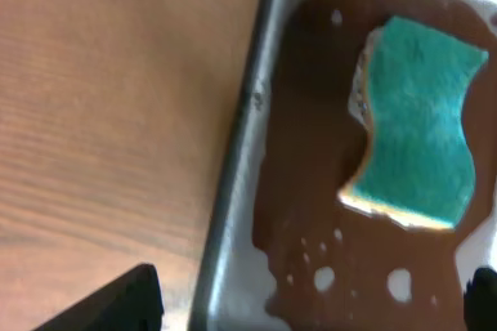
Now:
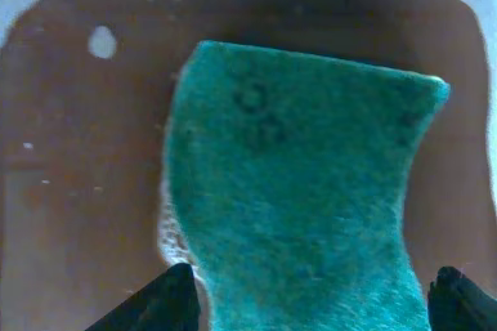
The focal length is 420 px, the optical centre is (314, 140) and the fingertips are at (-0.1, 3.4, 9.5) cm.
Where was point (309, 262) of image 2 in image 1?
[425, 110]
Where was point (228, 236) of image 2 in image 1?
[392, 95]
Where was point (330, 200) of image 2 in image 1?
[437, 88]
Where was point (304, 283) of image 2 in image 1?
[423, 119]
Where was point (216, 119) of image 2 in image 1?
[393, 48]
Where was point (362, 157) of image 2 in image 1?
[451, 75]
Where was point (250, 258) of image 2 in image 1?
[401, 105]
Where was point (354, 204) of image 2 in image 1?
[445, 93]
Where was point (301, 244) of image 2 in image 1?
[423, 101]
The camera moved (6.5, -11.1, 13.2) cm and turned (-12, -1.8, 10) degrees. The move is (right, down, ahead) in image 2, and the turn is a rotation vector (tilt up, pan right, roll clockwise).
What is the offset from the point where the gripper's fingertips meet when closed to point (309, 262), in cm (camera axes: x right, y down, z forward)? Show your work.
Same point in image 1: (425, 110)
Lens distortion: small
Corrected for the turn = (425, 110) rotated by (12, 1.8, -10) degrees = (429, -3)
Shift in y = -3 - 262 = -265 px
Pixels from centre = -3 - 140 = -143 px
Depth = (focal length * move down - pixels from centre * move ahead) / shift = (420 * (-11.1) - (-143) * 13.2) / (-265) = (-4662 - (-1887.6)) / (-265) = -2774.4 / (-265) = 10.5 cm
Right of the camera = (x - centre x) * depth / focal length = (309 - 314) * 10.5 / 420 = -0.1 cm
Down from the camera = (y - centre y) * depth / focal length = (262 - 140) * 10.5 / 420 = 3.0 cm
Offset = (right, down, depth) - fingertips = (-0.1, 3.0, 10.5) - (-0.1, 3.4, 9.5) = (0.0, -0.4, 1.0) cm
Would closing now pinch that exact spot? maybe
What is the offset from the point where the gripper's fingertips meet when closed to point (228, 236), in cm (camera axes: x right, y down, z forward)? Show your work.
Same point in image 1: (392, 95)
Lens distortion: small
Corrected for the turn = (392, 95) rotated by (12, 1.8, -10) degrees = (392, -13)
Shift in y = -13 - 236 = -249 px
Pixels from centre = -13 - 140 = -153 px
Depth = (focal length * move down - pixels from centre * move ahead) / shift = (420 * (-11.1) - (-153) * 13.2) / (-249) = (-4662 - (-2019.6)) / (-249) = -2642.4 / (-249) = 10.6 cm
Right of the camera = (x - centre x) * depth / focal length = (228 - 314) * 10.6 / 420 = -2.2 cm
Down from the camera = (y - centre y) * depth / focal length = (236 - 140) * 10.6 / 420 = 2.4 cm
Offset = (right, down, depth) - fingertips = (-2.2, 2.4, 10.6) - (-0.1, 3.4, 9.5) = (-2.1, -1.0, 1.1) cm
Would closing now pinch that exact spot? maybe
